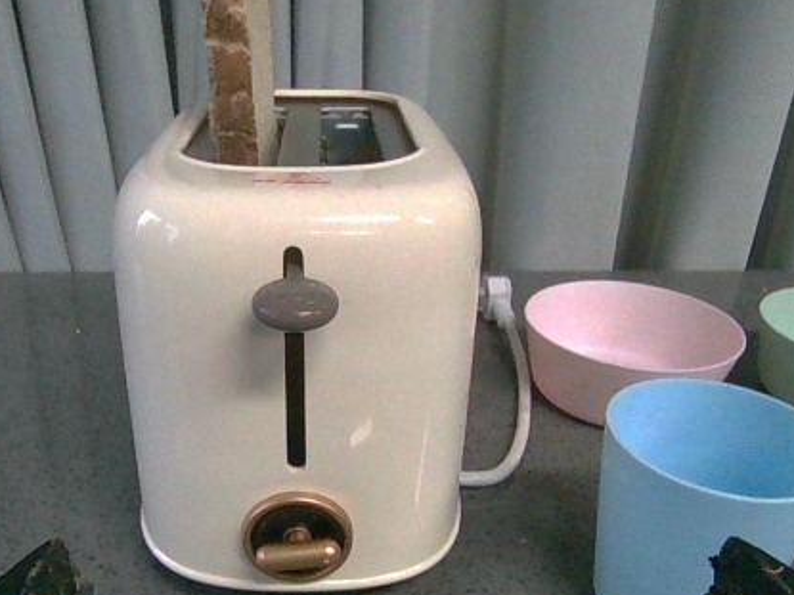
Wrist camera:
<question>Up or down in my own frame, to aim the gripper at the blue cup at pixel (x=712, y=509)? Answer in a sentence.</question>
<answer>You'd move down.</answer>
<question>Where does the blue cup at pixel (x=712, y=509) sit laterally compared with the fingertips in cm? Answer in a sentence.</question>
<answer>It's 11.6 cm to the right.</answer>
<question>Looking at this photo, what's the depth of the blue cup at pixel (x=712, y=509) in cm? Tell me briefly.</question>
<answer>Depth: 23.6 cm.</answer>
